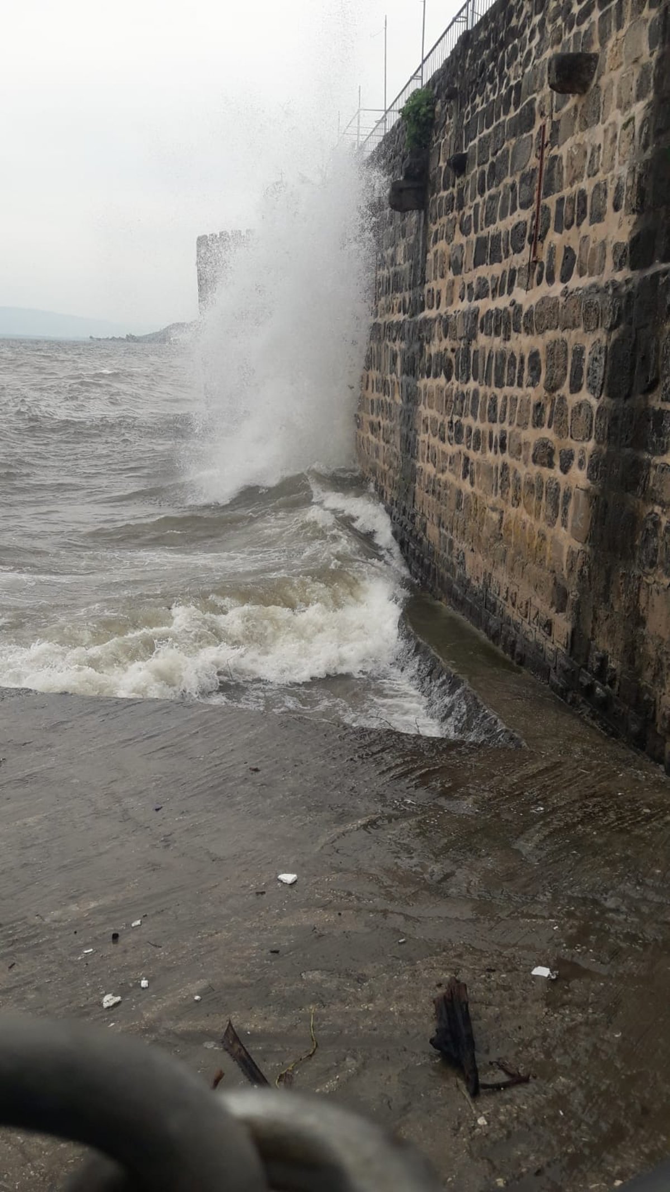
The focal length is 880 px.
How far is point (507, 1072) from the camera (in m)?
2.195
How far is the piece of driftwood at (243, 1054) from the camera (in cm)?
229.9
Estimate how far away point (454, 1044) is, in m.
2.338
